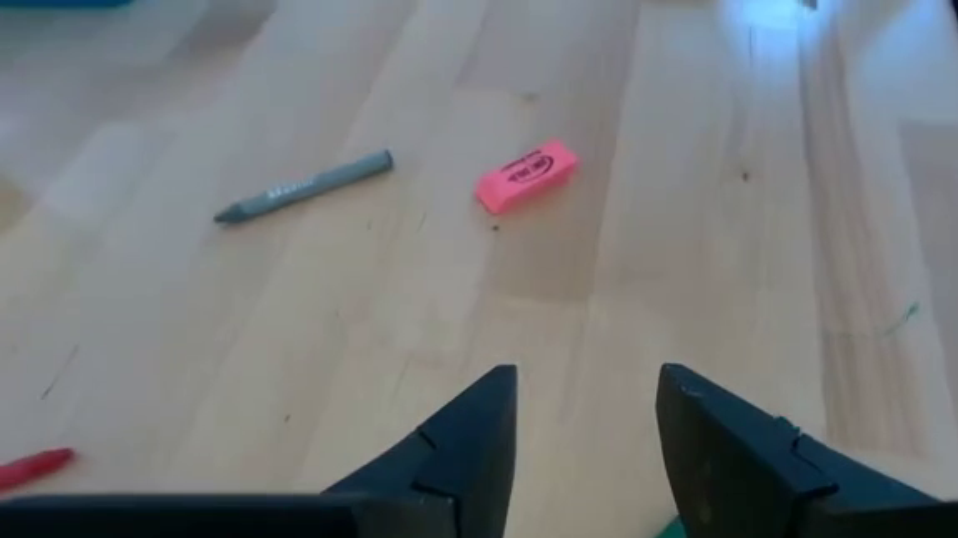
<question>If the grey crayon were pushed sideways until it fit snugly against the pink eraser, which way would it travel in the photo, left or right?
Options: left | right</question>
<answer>right</answer>
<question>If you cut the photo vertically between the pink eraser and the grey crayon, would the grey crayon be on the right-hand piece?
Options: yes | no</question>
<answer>no</answer>
